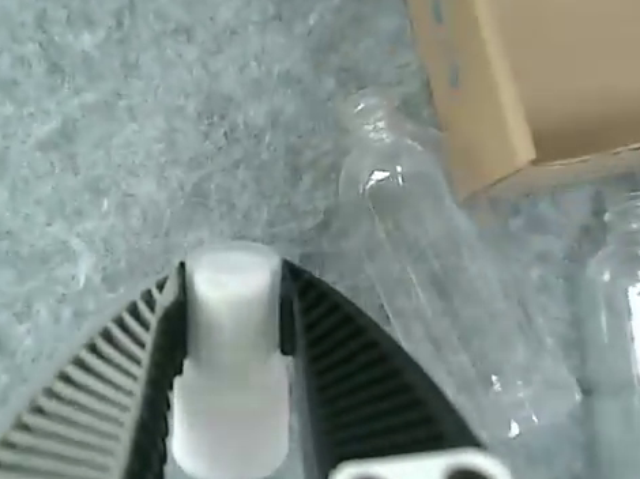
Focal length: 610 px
- the bottle seen at (456, 320) how wide
- 1.6in
- Report the longest visible dimension of the bottle seen at (456, 320).
- 4.6in
- How far is the bottle seen at (456, 320) from where the picture was taken?
- 8.3in
